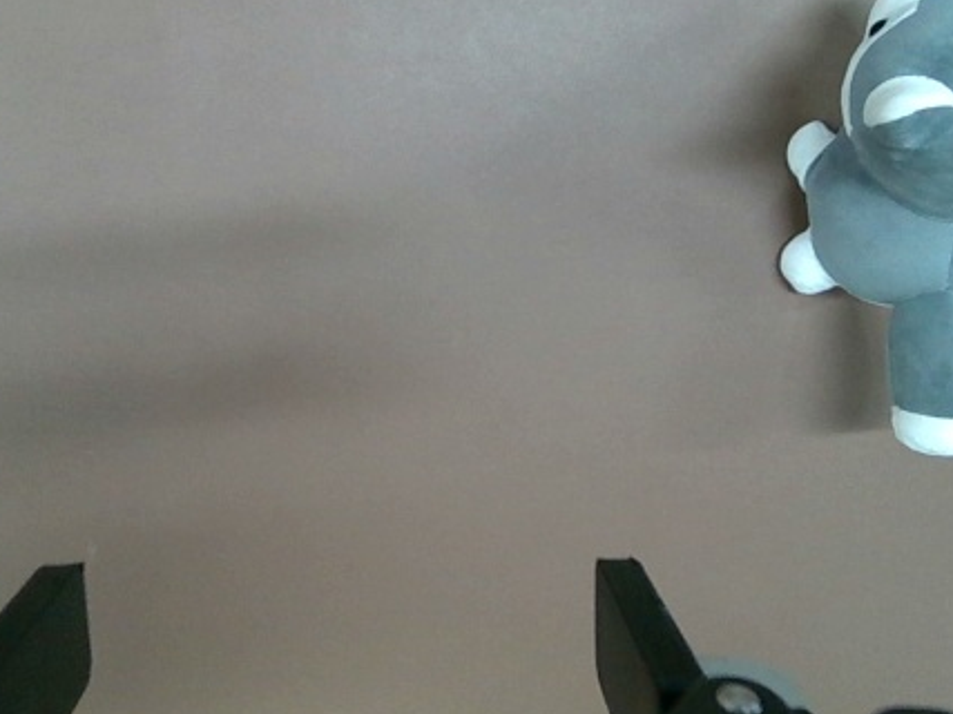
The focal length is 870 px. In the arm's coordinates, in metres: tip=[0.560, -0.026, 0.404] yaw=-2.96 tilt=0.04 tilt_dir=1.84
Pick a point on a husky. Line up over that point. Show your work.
Husky: pixel (940, 204)
Where the gripper would land: (375, 258)
Error right in the picture ≈ 0.295 m
Error up in the picture ≈ 0.040 m
Picture right, in the arm's axes = (cos(yaw), sin(yaw)) = (cos(-2.96), sin(-2.96)) = (-0.984, -0.181)
Picture up, in the arm's axes = (-sin(yaw), cos(yaw)) = (0.181, -0.984)
Move = error right * picture right + error up * picture up = 0.295 * (-0.984, -0.181) + 0.040 * (0.181, -0.984) = (-0.283, -0.093) m
New position = tip + move = (0.560, -0.026) + (-0.283, -0.093) = (0.277, -0.119) m
Length of the move = sqrt((-0.283)^2 + (-0.093)^2) = 0.298 m
Lined up before moving (within 0.02 m)? 0.298 >= 0.02, so no
